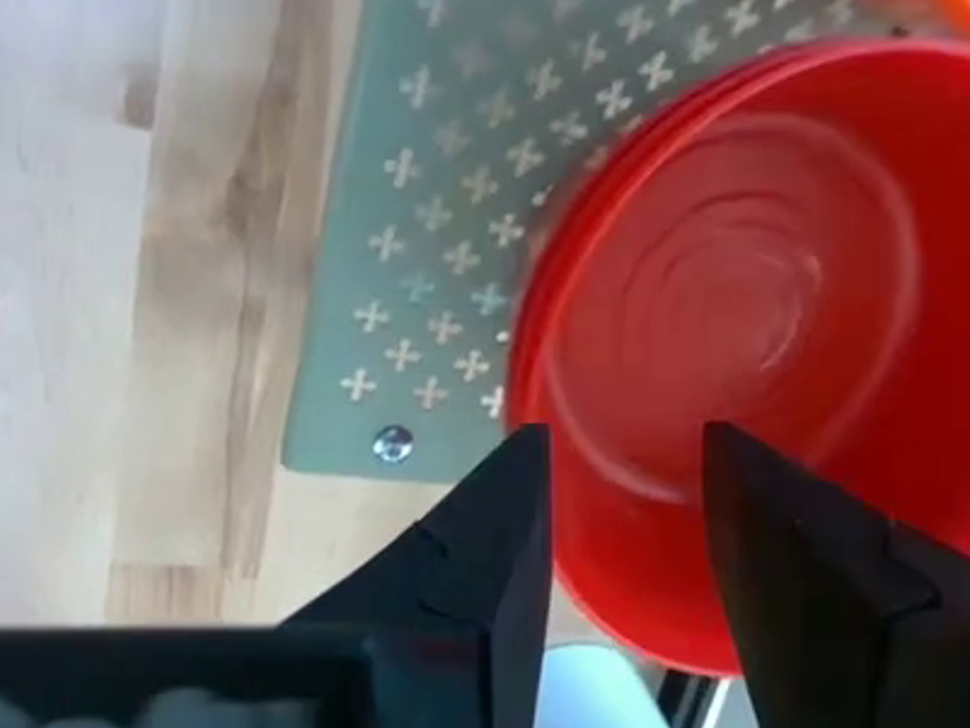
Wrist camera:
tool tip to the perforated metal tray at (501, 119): 8.7 centimeters
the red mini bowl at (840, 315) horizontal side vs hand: right
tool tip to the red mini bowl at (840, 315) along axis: 8.3 centimeters
